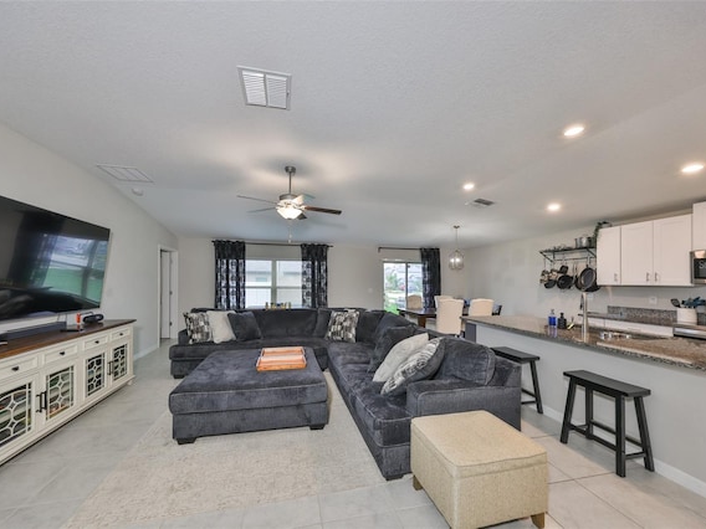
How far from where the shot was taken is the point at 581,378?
235 cm

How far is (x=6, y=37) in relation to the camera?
1.56 m

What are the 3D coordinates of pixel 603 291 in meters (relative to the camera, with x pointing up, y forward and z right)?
(-0.46, 5.28, 4.31)

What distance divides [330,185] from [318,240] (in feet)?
11.7

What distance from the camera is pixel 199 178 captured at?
12.2ft

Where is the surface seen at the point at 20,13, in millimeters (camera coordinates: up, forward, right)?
(1226, 1414, -1619)

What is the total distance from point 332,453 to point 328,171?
9.13 ft

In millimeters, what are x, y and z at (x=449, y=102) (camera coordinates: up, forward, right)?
(1142, 2123, 673)

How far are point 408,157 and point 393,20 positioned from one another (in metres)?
1.65

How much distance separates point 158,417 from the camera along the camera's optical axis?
285 centimetres

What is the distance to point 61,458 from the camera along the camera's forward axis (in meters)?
2.18

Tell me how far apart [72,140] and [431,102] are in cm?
325

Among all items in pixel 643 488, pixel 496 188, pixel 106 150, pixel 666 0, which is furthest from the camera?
pixel 496 188

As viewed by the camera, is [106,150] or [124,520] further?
[106,150]

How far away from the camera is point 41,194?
2.89 m

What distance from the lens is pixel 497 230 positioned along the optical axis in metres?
6.34

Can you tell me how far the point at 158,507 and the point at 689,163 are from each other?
203 inches

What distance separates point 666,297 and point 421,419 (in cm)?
482

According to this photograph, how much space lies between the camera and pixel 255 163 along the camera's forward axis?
3.20 meters

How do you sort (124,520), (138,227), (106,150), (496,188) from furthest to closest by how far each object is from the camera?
(138,227) → (496,188) → (106,150) → (124,520)

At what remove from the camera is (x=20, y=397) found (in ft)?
6.99

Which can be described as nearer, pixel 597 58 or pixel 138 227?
pixel 597 58
